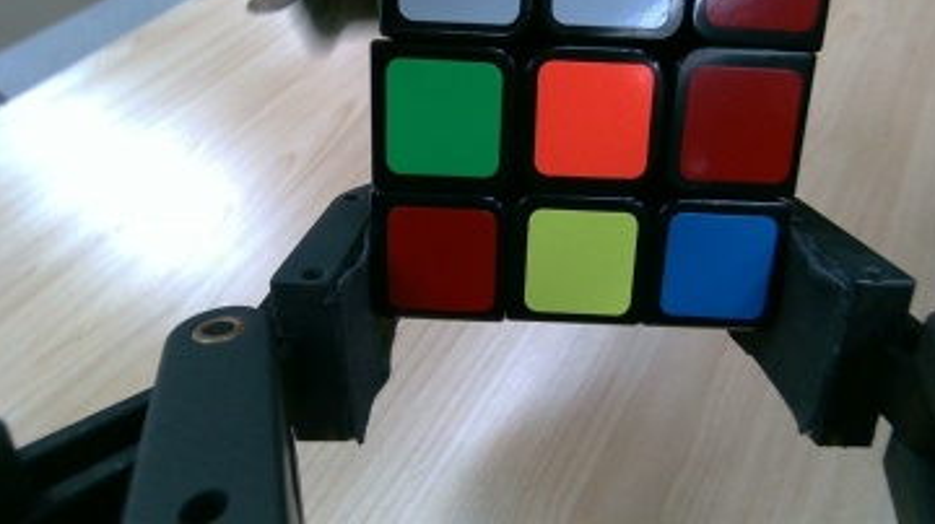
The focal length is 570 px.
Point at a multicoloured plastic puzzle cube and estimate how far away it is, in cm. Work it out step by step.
Pixel: (606, 24)
Edge pixels: (371, 105), (807, 114)
Size in pixels = √((807 - 371)² + (114 - 105)²) = 436 px
Physical size ≈ 6.4 cm
Distance = focal length · physical size / size in pixels = 570 · 6.4 / 436 = 8.4 cm
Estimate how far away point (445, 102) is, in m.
0.083
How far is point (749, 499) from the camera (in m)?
0.161
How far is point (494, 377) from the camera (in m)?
0.198
